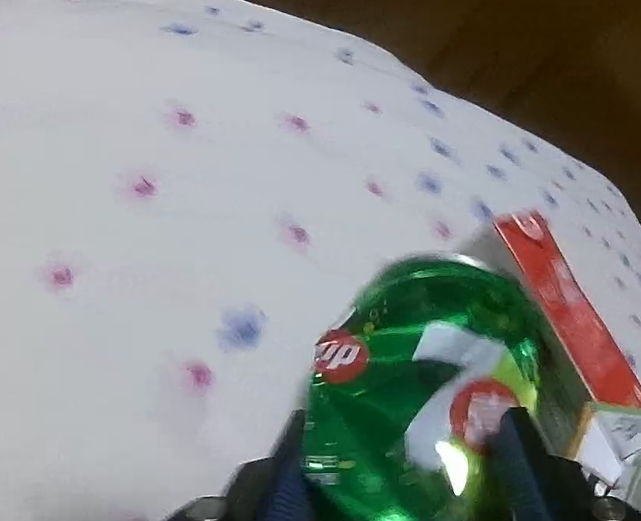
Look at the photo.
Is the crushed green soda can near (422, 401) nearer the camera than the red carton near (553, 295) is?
Yes.
